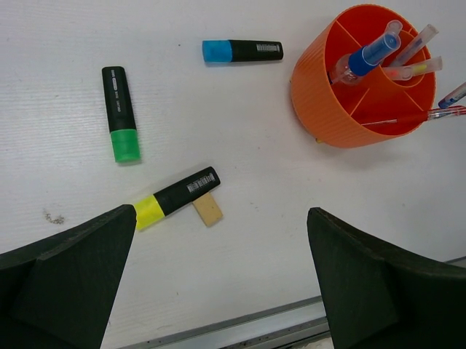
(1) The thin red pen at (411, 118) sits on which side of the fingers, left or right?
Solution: right
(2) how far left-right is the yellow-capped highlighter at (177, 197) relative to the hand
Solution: left 2.0 inches
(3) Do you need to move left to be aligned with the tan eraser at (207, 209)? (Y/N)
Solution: Y
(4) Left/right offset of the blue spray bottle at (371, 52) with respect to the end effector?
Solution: right 5.0 inches
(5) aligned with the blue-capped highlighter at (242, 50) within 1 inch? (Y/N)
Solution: N
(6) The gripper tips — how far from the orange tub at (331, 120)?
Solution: approx. 8.2 inches
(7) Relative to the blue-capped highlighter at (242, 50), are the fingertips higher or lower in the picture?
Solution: lower
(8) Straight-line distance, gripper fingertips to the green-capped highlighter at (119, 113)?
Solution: approx. 8.0 inches
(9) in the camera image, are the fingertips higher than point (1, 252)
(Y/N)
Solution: Y
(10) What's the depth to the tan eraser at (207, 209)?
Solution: approx. 12.5 inches
